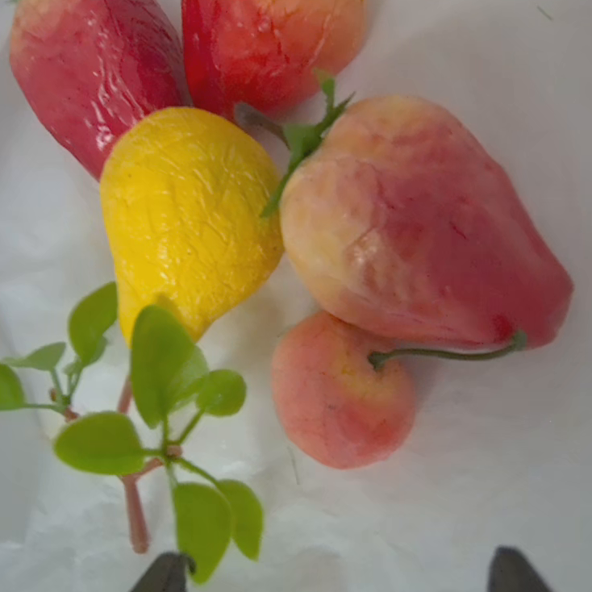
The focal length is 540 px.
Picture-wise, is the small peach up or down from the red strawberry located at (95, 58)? Down
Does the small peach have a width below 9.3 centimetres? Yep
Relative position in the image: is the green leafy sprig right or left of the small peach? Left
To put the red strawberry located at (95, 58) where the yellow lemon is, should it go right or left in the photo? Right
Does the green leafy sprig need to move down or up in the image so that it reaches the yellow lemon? Up
